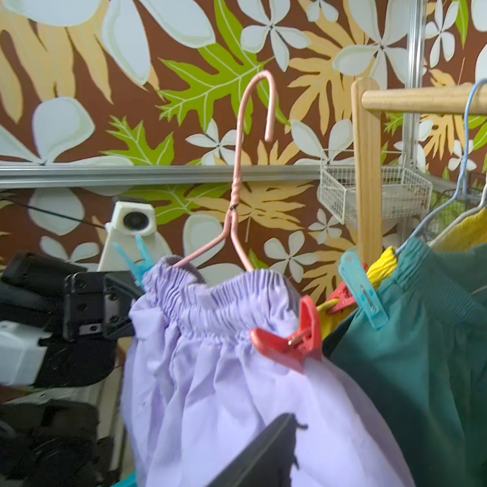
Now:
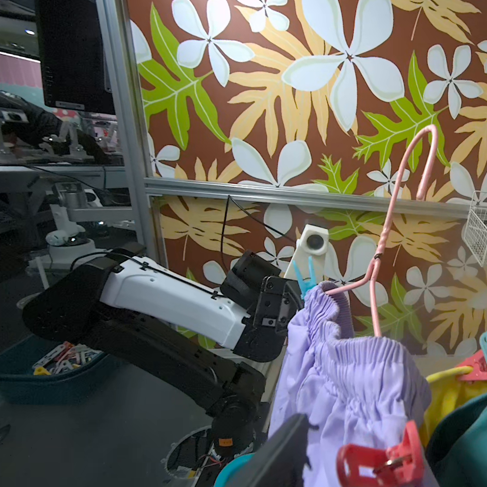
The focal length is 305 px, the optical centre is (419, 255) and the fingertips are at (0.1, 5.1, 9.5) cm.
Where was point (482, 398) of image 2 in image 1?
[349, 317]
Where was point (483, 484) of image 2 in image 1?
[360, 377]
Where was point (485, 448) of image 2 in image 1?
[357, 349]
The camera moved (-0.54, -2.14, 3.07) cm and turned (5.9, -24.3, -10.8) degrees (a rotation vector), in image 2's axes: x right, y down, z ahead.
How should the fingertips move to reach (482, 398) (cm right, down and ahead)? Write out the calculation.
In image 1: (349, 317)
Lens distortion: small, but non-square pixels can throw off triangulation
Depth by eye ≈ 20.9 cm
Right of the camera ≈ 4.4 cm
Down from the camera ≈ 9.1 cm
Offset = (right, down, depth) − fingertips = (4.4, 9.1, 20.9) − (0.1, 5.1, 9.5) = (4.3, 4.0, 11.4) cm
Is that point where the fingertips would close? no
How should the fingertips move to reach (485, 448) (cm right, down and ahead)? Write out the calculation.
In image 1: (357, 349)
Lens distortion: small, but non-square pixels can throw off triangulation
Depth by eye ≈ 17.9 cm
Right of the camera ≈ 3.9 cm
Down from the camera ≈ 10.6 cm
Offset = (right, down, depth) − fingertips = (3.9, 10.6, 17.9) − (0.1, 5.1, 9.5) = (3.8, 5.5, 8.4) cm
Is that point where the fingertips would close? no
